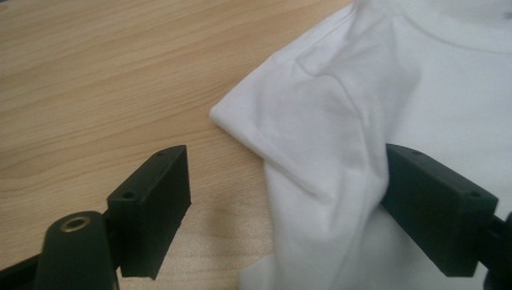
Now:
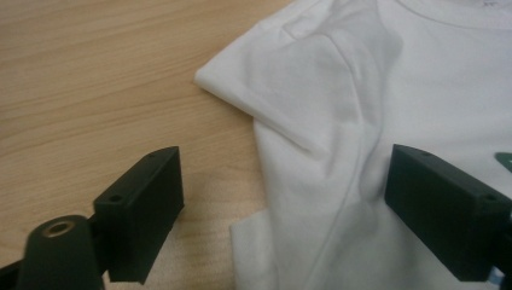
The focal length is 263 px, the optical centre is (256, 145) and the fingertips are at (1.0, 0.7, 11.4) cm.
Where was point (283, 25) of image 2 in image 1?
[296, 58]
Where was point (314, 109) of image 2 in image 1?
[321, 154]
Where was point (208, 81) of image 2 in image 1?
[221, 119]
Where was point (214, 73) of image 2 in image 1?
[227, 111]
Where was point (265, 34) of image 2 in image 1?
[278, 68]
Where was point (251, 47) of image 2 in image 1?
[264, 83]
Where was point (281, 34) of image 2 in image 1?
[294, 68]
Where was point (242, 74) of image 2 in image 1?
[253, 114]
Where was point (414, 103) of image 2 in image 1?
[429, 141]
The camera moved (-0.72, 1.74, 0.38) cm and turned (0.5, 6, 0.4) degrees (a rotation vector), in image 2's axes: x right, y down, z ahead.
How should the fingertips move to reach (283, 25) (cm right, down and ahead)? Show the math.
Match in image 1: (296, 58)
Lens distortion: small
With the camera's turn undone = (296, 58) rotated by (-0.5, -6, -0.4) degrees = (268, 61)
Parallax in y = 61 − 25 = 36 px
Pixels from centre = 61 − 145 = -84 px
Depth = (focal length × move down − pixels from centre × move ahead) ÷ parallax = (263 × 1.74 − (-84) × 0.38) ÷ 36 = (457.62 − (-31.92)) ÷ 36 = 489.54 ÷ 36 = 13.6 cm
Right of the camera = (x − centre x) × depth ÷ focal length = (283 − 256) × 13.6 ÷ 263 = 1.4 cm
Down from the camera = (y − centre y) × depth ÷ focal length = (25 − 145) × 13.6 ÷ 263 = -6.2 cm
From the fingertips = (right, down, depth) − fingertips = (1.4, -6.2, 13.6) − (1.0, 0.7, 11.4) = (0.4, -6.9, 2.2) cm
Would closing now pinch that exact spot? no
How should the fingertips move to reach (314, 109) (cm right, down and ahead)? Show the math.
Match in image 1: (321, 154)
Lens distortion: small
With the camera's turn undone = (321, 154) rotated by (-0.5, -6, -0.4) degrees = (292, 156)
Parallax in y = 156 − 109 = 47 px
Pixels from centre = 156 − 145 = 11 px
Depth = (focal length × move down − pixels from centre × move ahead) ÷ parallax = (263 × 1.74 − 11 × 0.38) ÷ 47 = (457.62 − 4.18) ÷ 47 = 453.44 ÷ 47 = 9.6 cm
Right of the camera = (x − centre x) × depth ÷ focal length = (314 − 256) × 9.6 ÷ 263 = 2.1 cm
Down from the camera = (y − centre y) × depth ÷ focal length = (109 − 145) × 9.6 ÷ 263 = -1.3 cm
From the fingertips = (right, down, depth) − fingertips = (2.1, -1.3, 9.6) − (1.0, 0.7, 11.4) = (1.1, -2.0, -1.8) cm
Would closing now pinch that exact spot? no
